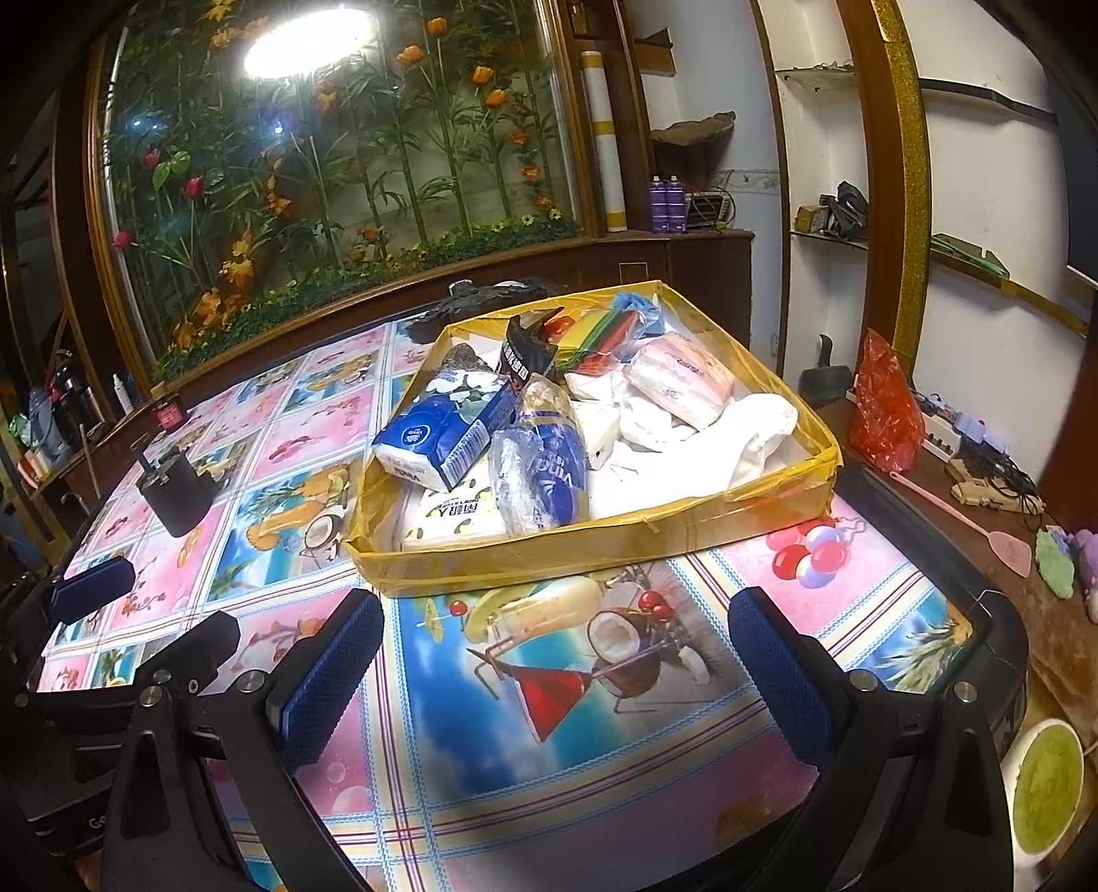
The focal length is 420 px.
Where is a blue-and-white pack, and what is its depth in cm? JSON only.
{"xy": [432, 444], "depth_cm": 20.9}
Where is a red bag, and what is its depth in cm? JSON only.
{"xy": [886, 431], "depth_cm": 74.7}
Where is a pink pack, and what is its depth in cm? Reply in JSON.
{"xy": [676, 372], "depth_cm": 21.2}
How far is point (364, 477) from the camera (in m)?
0.210
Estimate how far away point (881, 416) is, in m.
0.751
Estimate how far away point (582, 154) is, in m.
1.170
